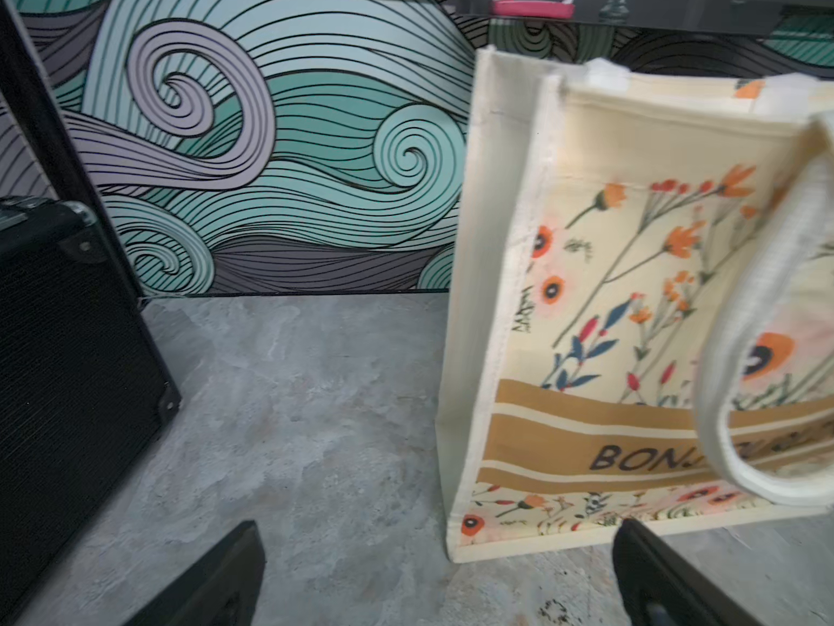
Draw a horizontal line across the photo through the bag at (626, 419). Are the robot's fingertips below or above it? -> Below.
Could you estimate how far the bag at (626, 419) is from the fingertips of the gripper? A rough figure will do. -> 7 in.
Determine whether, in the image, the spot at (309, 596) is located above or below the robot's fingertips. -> Below.
